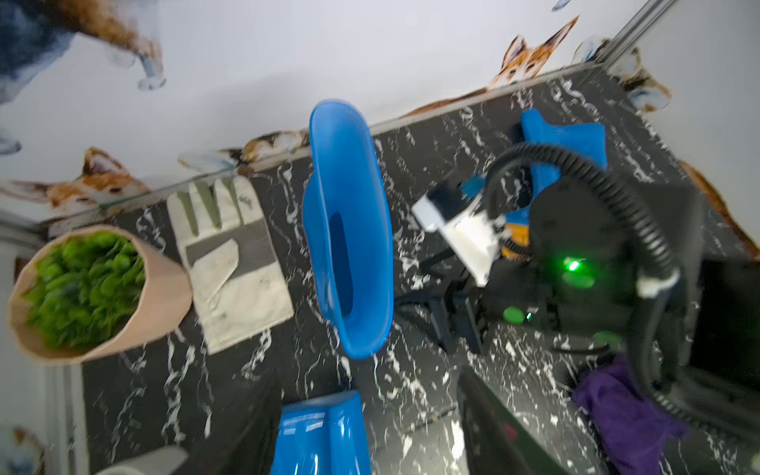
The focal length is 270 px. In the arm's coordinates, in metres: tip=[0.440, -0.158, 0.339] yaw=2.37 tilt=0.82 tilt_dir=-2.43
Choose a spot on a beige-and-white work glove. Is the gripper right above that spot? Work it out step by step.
Beige-and-white work glove: at (230, 263)
Where the gripper would land: (353, 347)
Error right in the image ≈ -0.194 m
Error up in the image ≈ 0.118 m
Image right, in the arm's axes = (cos(yaw), sin(yaw)) = (cos(2.37), sin(2.37)) = (-0.717, 0.697)
Image up, in the arm's axes = (-sin(yaw), cos(yaw)) = (-0.697, -0.717)
Move = error right × image right + error up × image up = -0.194 × (-0.717, 0.697) + 0.118 × (-0.697, -0.717) = (0.057, -0.220) m
New position = tip + move = (0.440, -0.158) + (0.057, -0.220) = (0.497, -0.378) m
Length of the move = √(0.057² + (-0.220)²) = 0.227 m
Lined up (within 0.02 m)? 0.227 ≥ 0.02, so no
